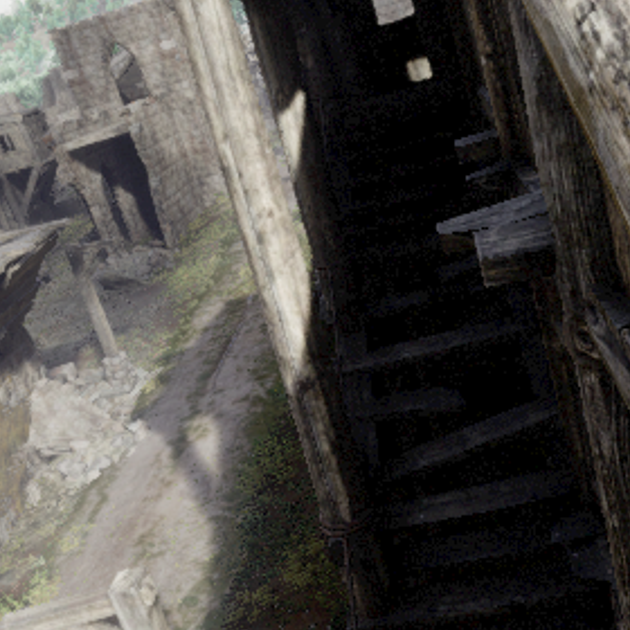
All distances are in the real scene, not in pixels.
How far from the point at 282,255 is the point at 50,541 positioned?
14.2 m

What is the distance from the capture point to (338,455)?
20.5ft

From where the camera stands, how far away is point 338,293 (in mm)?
8144

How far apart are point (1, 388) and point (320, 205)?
1397 centimetres

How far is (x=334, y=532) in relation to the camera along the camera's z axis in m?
6.50

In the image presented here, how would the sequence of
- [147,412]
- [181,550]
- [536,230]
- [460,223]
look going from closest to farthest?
[536,230]
[460,223]
[181,550]
[147,412]

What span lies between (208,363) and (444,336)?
15.2 m

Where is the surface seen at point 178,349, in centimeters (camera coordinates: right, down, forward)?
(-428, 89, 2397)

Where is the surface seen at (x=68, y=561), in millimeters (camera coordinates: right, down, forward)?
(-5092, 4948, 16614)

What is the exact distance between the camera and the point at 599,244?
8.60 ft

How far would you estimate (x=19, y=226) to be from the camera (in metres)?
41.7

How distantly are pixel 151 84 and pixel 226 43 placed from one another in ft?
107

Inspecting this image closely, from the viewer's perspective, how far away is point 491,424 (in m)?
7.41

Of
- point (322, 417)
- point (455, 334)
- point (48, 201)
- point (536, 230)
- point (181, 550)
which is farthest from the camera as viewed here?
point (48, 201)

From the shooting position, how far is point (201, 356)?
75.3 ft

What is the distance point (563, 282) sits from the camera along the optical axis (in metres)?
2.93

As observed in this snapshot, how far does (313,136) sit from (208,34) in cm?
264

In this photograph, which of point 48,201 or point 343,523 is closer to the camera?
point 343,523

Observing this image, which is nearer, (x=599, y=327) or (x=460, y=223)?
(x=599, y=327)

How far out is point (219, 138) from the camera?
212 inches

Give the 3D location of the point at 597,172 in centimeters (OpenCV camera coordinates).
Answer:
(102, -52, 249)

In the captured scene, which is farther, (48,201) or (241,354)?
(48,201)

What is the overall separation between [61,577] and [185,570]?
297 centimetres
